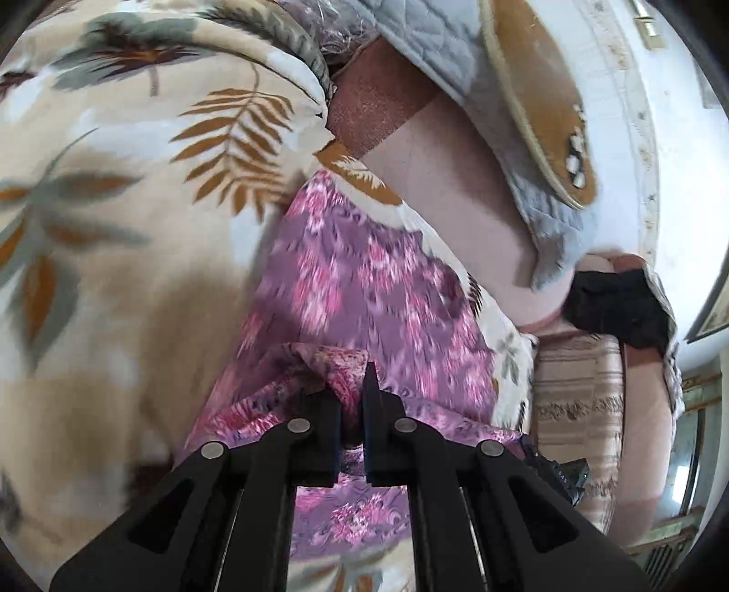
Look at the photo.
Tell me the distance from the viewpoint to point (193, 241). I need it in centimeters.
14.6 cm

Does the camera see point (207, 303) from a shorter distance than point (141, 333)? (yes/no)
no

Tell me which of point (557, 120) and point (455, 345) is more distant from the lens.
point (455, 345)

